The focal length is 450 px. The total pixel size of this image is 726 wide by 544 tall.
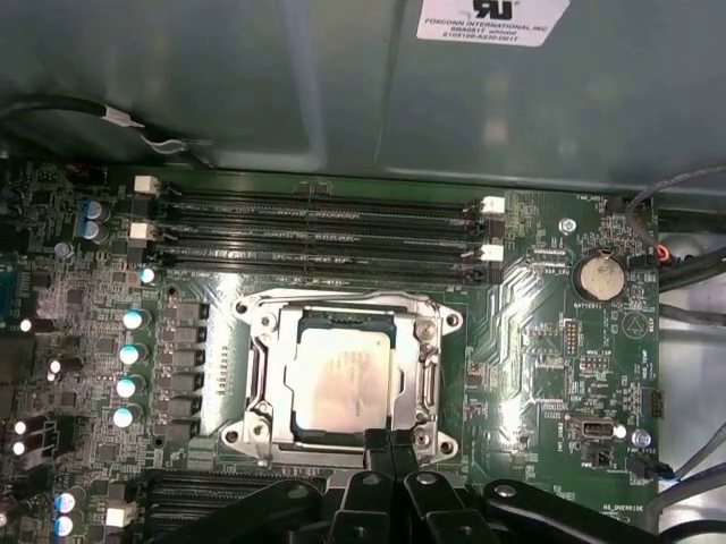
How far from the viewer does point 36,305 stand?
0.649 feet

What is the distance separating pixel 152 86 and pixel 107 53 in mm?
19

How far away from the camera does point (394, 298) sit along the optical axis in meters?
0.200

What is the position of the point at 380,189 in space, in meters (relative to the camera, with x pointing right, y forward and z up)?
(0.009, 0.205, 0.040)

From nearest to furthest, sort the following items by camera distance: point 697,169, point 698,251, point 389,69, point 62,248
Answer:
point 389,69
point 697,169
point 62,248
point 698,251

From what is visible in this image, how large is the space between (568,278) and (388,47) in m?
0.142

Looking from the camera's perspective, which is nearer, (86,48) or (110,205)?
(86,48)

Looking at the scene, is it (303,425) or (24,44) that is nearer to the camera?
(24,44)

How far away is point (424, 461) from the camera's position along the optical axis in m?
0.192

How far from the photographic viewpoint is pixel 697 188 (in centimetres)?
19.9

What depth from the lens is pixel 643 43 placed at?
0.330ft

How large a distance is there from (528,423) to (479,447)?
24 mm

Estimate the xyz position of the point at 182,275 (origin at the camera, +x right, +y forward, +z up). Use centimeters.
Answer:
(-8.0, 20.1, 0.0)

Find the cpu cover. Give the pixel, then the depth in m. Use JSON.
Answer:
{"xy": [425, 387], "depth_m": 0.194}

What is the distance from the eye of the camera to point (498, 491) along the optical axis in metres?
0.109

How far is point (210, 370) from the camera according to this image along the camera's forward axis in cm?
19.7

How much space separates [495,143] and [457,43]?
2.55 inches

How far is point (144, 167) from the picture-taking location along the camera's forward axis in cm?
20.5
